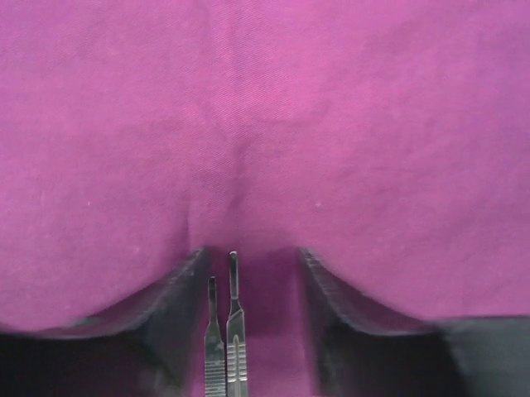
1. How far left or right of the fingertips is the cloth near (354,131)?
Right: 1.9in.
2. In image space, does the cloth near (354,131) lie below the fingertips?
No.
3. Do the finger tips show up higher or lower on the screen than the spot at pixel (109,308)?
Higher.
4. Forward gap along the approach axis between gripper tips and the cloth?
About 1.8in.
